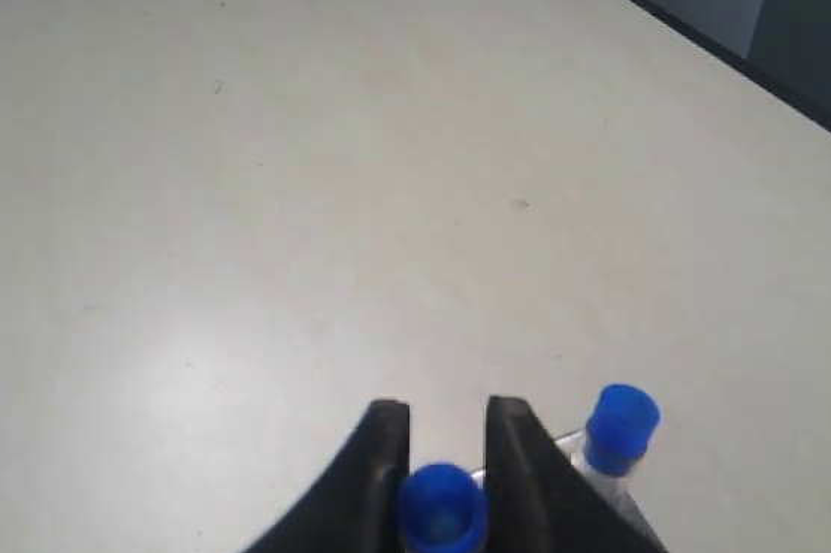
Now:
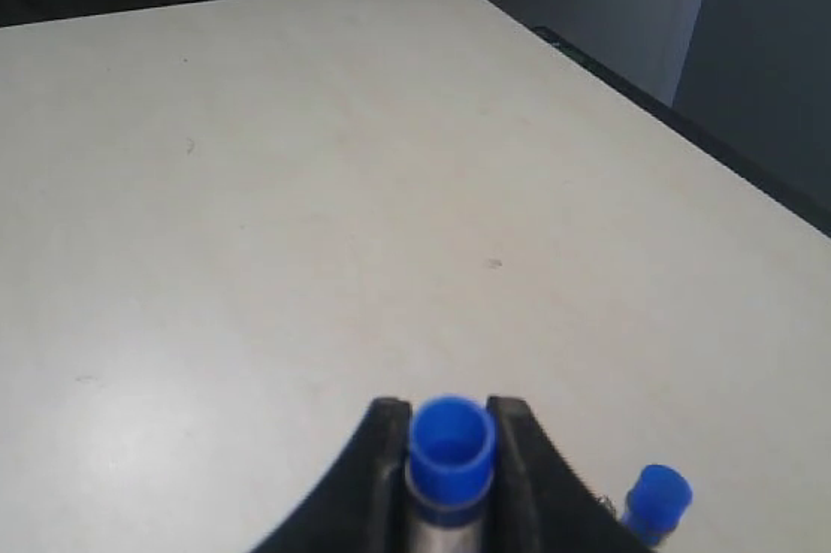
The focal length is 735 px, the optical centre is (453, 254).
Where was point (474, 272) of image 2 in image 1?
[498, 213]
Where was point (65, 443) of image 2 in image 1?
[64, 370]
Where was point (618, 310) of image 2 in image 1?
[652, 254]
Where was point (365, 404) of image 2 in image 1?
[369, 343]
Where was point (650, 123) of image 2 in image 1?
[708, 61]
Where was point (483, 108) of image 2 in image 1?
[525, 48]
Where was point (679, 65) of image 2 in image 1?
[757, 12]
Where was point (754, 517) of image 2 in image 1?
[787, 477]
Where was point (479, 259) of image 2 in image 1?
[504, 200]
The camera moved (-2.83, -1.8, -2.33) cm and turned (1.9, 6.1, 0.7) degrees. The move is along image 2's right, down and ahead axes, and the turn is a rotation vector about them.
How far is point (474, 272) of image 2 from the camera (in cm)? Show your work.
In image 1: (498, 213)
Lens distortion: small
Without the rotation = (498, 213) rotated by (-1.9, -6.1, -0.7) degrees = (419, 237)
Shift in x = 419 - 474 = -55 px
Pixels from centre = 419 - 453 = -34 px
Depth = (focal length × move right - pixels from centre × move ahead) / shift = (735 × (-2.83) - (-34) × (-2.33)) / (-55) = (-2080.05 - 79.22) / (-55) = -2159.27 / (-55) = 39.3 cm
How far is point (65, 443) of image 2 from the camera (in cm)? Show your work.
In image 1: (64, 370)
Lens distortion: small
Without the rotation = (64, 370) rotated by (-1.9, -6.1, -0.7) degrees = (-44, 409)
Shift in x = -44 - 65 = -109 px
Pixels from centre = -44 - 453 = -497 px
Depth = (focal length × move right - pixels from centre × move ahead) / shift = (735 × (-2.83) - (-497) × (-2.33)) / (-109) = (-2080.05 - 1158.01) / (-109) = -3238.06 / (-109) = 29.7 cm
